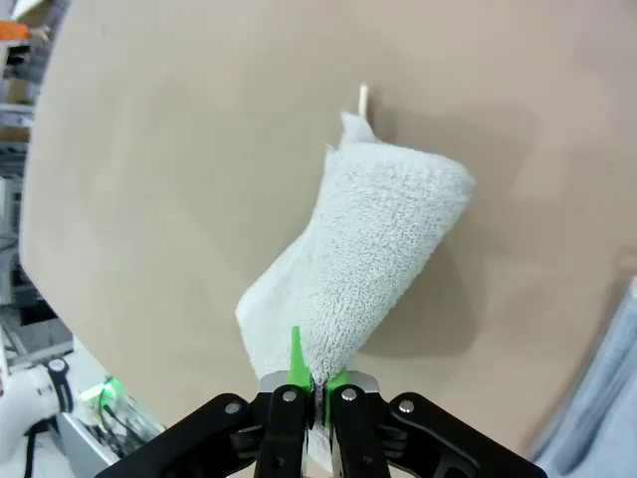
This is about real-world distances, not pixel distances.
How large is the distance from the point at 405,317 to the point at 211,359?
0.206m

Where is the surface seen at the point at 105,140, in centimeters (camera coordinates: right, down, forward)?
(-29.1, -14.4, 41.3)

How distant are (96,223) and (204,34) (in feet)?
0.953

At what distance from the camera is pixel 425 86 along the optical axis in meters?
0.232

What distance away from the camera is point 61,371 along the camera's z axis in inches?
23.10

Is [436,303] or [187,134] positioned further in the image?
[187,134]

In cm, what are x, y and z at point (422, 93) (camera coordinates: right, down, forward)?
(7.3, -11.0, 23.4)

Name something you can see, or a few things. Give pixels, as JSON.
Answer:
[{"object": "cream towel", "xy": [358, 264]}]

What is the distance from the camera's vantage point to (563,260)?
0.662 feet

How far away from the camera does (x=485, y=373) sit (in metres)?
0.231

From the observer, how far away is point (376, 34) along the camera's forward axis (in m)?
0.243

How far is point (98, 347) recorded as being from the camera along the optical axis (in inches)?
18.07

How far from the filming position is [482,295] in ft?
0.752

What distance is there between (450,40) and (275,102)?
15.2 centimetres

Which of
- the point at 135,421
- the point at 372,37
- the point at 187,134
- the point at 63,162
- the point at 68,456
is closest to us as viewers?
the point at 372,37

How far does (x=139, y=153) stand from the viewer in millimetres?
376

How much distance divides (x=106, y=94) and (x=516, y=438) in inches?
24.03

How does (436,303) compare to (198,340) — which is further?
(198,340)
